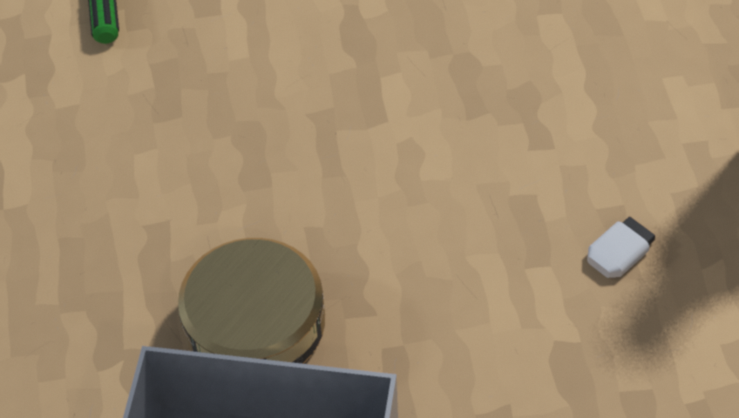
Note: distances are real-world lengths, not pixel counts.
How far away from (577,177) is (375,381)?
23.0 centimetres

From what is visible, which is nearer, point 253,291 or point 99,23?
point 253,291

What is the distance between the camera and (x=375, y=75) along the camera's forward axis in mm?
1082

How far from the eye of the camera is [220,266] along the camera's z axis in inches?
37.54

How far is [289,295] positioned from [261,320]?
2.3cm

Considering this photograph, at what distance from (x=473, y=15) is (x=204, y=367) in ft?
1.157

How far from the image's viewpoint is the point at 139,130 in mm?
1062

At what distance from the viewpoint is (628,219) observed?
99.5cm

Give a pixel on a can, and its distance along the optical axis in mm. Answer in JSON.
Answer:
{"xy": [253, 302], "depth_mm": 938}

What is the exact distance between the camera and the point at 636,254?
0.979m

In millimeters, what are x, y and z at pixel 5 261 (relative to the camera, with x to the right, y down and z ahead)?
(-226, 33, 1004)

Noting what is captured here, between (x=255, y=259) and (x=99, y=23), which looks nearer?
(x=255, y=259)

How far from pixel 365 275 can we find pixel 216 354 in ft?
0.460

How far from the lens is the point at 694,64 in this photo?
107.9 centimetres

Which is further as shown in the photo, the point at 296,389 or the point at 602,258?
the point at 602,258

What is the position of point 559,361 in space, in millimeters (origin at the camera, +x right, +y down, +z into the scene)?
(112, 90, 948)

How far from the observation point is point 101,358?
3.151 feet

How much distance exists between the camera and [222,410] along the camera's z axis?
0.929 m
